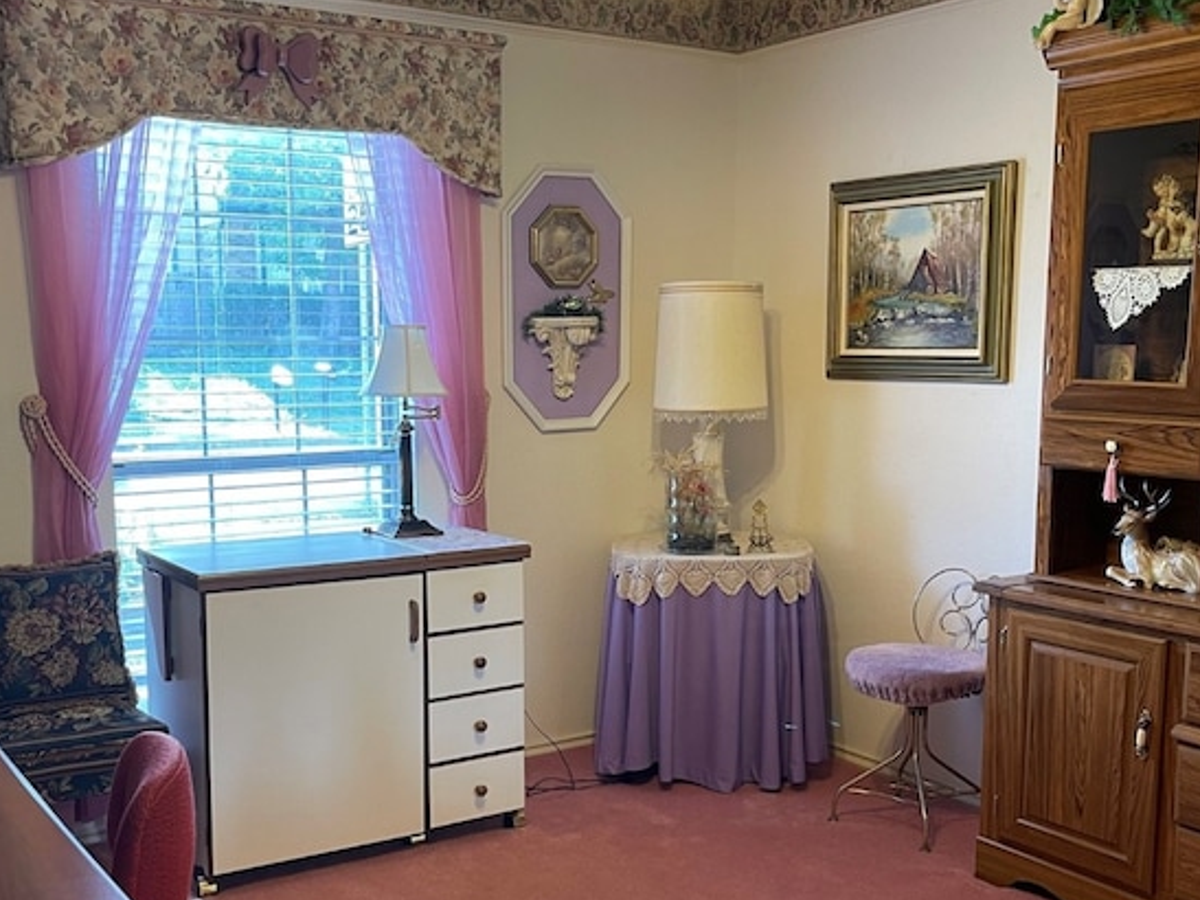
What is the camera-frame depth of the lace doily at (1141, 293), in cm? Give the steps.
Opposite edges: (1090, 282), (1190, 275)
Real size across the view ≈ 24.7 cm
Size in pixels = √((1190 − 1090)² + (282 − 275)²) = 100 px
Focal length ≈ 1360 px
Depth = focal length × real size ÷ size in pixels = 1360 × 24.7 ÷ 100 = 335.9 cm
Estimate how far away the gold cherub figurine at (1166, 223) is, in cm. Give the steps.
Opposite edges: (1171, 174), (1162, 262)
Real size across the view ≈ 21.3 cm
Size in pixels = √((1171 − 1162)² + (262 − 174)²) = 88 px
Depth = focal length × real size ÷ size in pixels = 1360 × 21.3 ÷ 88 = 329.2 cm
